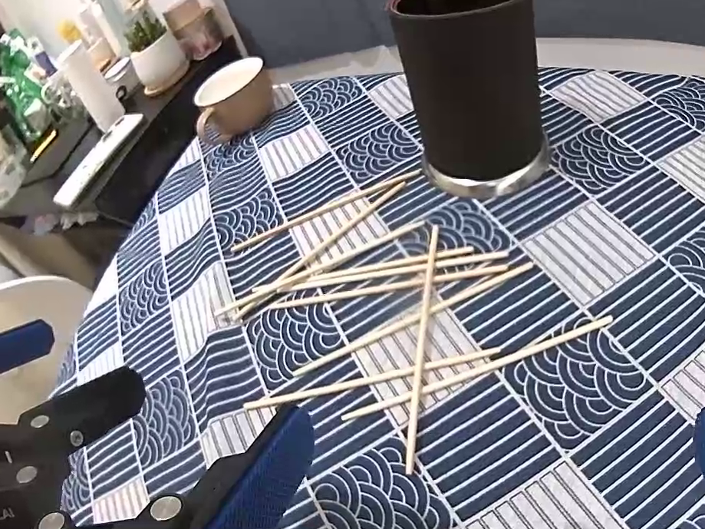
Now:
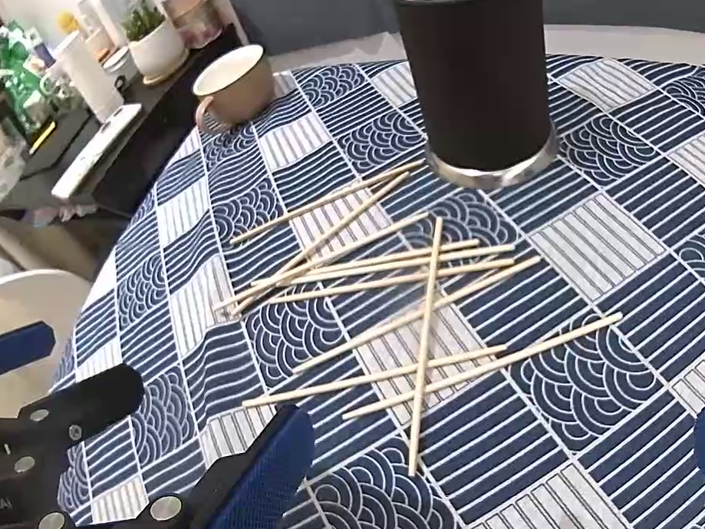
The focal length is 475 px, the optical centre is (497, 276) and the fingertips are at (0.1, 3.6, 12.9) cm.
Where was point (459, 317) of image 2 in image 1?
[454, 321]
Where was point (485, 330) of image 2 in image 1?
[480, 334]
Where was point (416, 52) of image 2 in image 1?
[413, 65]
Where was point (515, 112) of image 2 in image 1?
[508, 123]
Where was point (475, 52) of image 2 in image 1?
[469, 66]
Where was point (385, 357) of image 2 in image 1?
[383, 360]
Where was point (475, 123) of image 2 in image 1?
[470, 134]
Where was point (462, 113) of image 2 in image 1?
[457, 124]
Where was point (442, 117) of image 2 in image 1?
[438, 128]
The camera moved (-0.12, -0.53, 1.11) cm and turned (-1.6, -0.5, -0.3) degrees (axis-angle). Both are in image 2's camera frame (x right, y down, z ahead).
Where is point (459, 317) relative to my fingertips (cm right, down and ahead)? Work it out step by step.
Match in image 1: (454, 321)
Lens distortion: too large to triangulate
Estimated depth ≈ 32.0 cm
Right of the camera = (x - centre x) × depth / focal length = (459 - 497) × 32.0 / 475 = -2.6 cm
Down from the camera = (y - centre y) × depth / focal length = (317 - 276) × 32.0 / 475 = 2.8 cm
From the fingertips = (right, down, depth) - fingertips = (-2.6, 2.8, 32.0) - (0.1, 3.6, 12.9) = (-2.7, -0.8, 19.1) cm
Would closing now pinch that exact spot? no
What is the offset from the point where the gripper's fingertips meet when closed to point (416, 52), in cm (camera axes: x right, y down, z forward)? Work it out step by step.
Match in image 1: (413, 65)
Lens distortion: too large to triangulate
Estimated depth ≈ 30.3 cm
Right of the camera ≈ -5.7 cm
Down from the camera ≈ -15.7 cm
From the fingertips = (right, down, depth) - fingertips = (-5.7, -15.7, 30.3) - (0.1, 3.6, 12.9) = (-5.8, -19.3, 17.4) cm
Would closing now pinch that exact spot? no
